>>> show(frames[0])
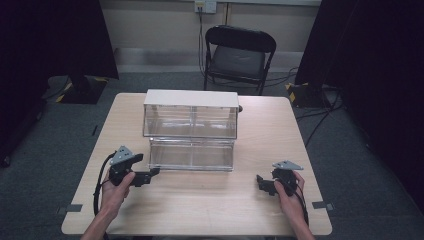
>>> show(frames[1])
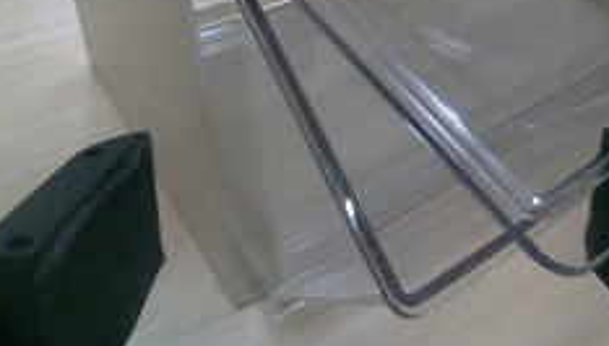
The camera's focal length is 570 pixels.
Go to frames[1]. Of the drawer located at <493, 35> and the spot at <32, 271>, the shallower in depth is the spot at <32, 271>.
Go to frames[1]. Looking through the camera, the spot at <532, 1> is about 0.287 m away.
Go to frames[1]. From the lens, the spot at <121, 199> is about 0.085 m away.
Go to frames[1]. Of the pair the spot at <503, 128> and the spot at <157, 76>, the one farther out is the spot at <503, 128>.
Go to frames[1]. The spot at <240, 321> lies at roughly 0.172 m from the camera.
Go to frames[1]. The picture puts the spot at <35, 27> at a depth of 0.238 m.
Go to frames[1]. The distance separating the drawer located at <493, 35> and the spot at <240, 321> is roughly 0.182 m.
